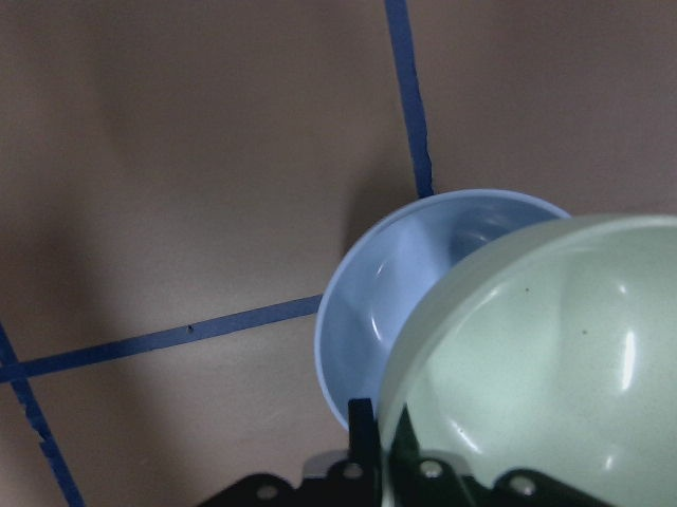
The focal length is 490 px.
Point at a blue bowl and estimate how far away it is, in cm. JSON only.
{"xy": [396, 263], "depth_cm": 25.0}
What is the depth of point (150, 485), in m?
0.297
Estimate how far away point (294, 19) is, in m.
0.227
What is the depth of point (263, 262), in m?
0.259
